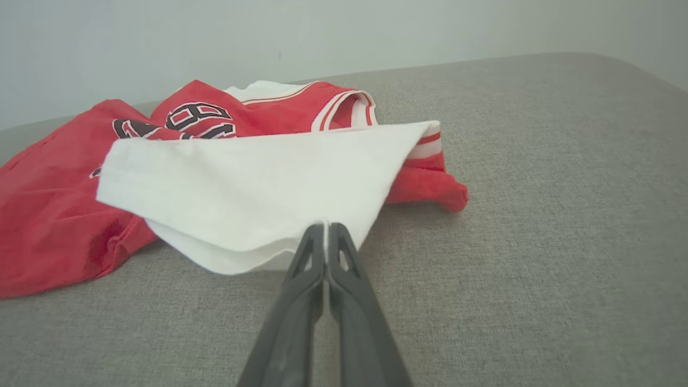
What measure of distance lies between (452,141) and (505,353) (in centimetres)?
16.1

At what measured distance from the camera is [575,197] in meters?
0.18

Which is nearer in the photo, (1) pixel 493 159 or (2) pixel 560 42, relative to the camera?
(1) pixel 493 159

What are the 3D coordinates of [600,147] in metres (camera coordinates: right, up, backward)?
(0.185, 0.033, -0.220)

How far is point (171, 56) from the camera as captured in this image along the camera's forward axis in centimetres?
58.8

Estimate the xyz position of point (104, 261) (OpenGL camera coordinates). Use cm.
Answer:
(-14.7, -4.1, -17.6)

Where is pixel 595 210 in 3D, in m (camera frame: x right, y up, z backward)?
(0.148, -0.010, -0.177)

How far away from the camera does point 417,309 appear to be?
142 millimetres

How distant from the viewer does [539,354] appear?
0.12 metres

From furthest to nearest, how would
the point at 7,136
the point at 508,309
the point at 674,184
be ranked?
the point at 7,136, the point at 674,184, the point at 508,309

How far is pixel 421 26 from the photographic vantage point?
1.809ft

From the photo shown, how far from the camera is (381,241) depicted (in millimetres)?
173

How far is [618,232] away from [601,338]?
0.07m

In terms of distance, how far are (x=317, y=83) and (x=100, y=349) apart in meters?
0.30

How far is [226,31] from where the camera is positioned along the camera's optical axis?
0.56 metres

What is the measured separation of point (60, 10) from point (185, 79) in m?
0.24

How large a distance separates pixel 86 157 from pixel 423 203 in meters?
0.29

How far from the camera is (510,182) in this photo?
199 mm

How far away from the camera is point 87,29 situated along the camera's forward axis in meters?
0.56

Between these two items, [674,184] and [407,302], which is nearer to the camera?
[407,302]

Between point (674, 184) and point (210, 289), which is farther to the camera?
point (674, 184)

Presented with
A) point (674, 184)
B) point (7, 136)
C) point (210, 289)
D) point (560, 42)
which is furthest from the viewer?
point (560, 42)

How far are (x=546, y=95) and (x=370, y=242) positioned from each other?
0.794 feet
